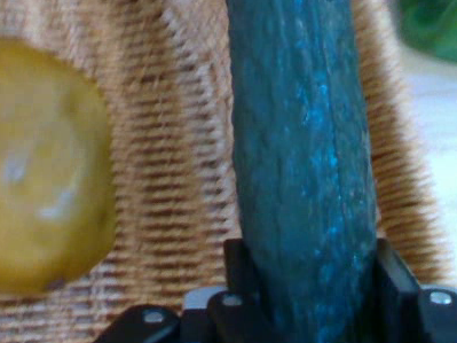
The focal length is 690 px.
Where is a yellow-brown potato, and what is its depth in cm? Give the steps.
Position in the image: (23, 132)
Edges: (10, 39), (43, 290)
Size in pixels = √((43 − 10)² + (290 − 39)²) = 253 px
Physical size ≈ 9.0 cm
Distance = focal length × physical size / size in pixels = 690 × 9.0 / 253 = 24.5 cm
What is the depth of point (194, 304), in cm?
14.8
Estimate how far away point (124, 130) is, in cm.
29.7
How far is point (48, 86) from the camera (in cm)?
23.9
